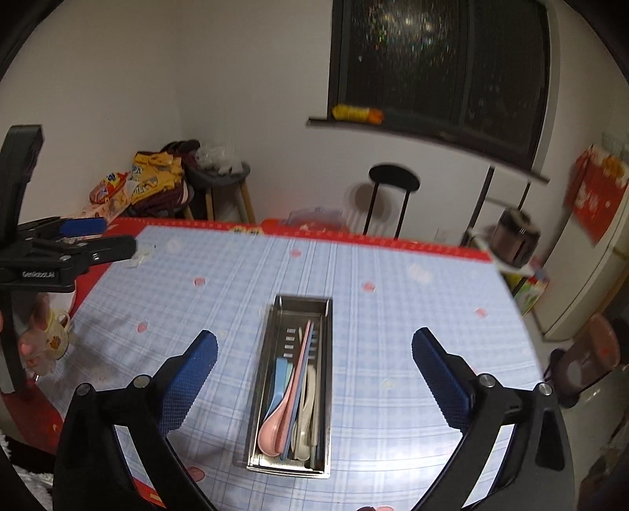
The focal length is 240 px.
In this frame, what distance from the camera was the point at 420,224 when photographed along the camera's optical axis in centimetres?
136.0

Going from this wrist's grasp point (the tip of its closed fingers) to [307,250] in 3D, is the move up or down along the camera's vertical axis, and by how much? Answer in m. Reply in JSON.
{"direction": "up", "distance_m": 0.061}

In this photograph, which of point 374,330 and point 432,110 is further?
point 432,110

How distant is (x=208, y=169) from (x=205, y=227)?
538mm

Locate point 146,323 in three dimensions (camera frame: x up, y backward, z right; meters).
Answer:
(-0.121, -0.380, -0.324)

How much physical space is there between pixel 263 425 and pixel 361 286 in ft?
1.068

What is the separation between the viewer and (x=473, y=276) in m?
0.514

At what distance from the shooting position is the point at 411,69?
0.883m

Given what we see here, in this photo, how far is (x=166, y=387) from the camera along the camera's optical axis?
0.065 meters

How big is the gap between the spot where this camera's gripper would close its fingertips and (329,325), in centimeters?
24.5

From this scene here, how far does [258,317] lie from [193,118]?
125.3 cm

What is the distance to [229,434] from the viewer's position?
0.256 m

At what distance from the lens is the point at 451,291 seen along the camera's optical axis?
47.4cm

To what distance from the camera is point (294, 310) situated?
1.392 ft

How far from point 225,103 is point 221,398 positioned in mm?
1304

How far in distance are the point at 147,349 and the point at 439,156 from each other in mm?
1415

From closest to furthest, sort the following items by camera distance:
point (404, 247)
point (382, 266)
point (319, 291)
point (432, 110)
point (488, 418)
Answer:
point (488, 418), point (319, 291), point (382, 266), point (404, 247), point (432, 110)

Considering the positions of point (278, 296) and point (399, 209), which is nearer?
point (278, 296)

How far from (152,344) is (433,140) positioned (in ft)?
4.537

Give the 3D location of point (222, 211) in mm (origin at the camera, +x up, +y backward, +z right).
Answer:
(316, -1429, -570)

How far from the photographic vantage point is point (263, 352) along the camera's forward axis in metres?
0.363

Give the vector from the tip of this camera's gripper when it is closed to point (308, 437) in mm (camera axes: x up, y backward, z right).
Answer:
(-194, -127, -6)

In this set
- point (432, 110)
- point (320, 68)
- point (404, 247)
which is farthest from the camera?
point (432, 110)

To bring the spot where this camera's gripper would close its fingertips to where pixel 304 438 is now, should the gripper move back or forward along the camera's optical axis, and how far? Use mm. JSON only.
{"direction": "forward", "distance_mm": 123}

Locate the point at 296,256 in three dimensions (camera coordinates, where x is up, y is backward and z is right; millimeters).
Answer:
(12, -550, -37)

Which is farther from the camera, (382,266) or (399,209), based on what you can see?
(399,209)

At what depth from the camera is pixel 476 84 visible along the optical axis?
2.751 ft
